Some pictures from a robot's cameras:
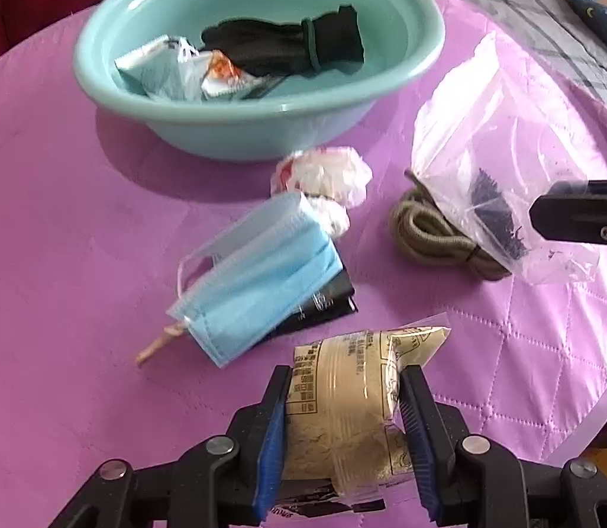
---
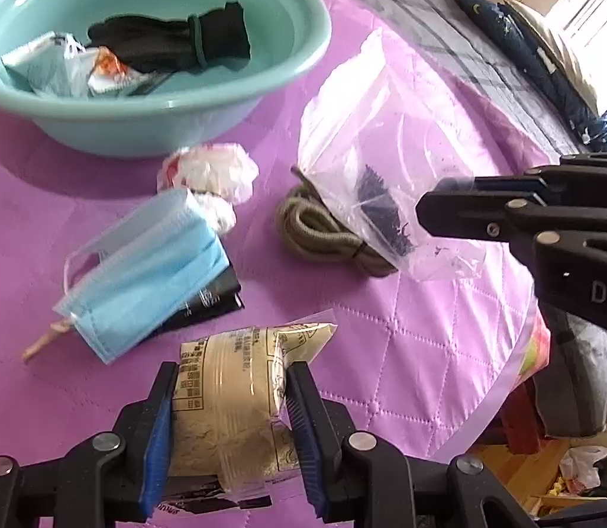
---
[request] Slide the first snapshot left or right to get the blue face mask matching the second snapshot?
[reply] left
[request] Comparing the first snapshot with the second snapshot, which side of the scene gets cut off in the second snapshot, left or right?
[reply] left
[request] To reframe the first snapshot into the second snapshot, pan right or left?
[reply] right
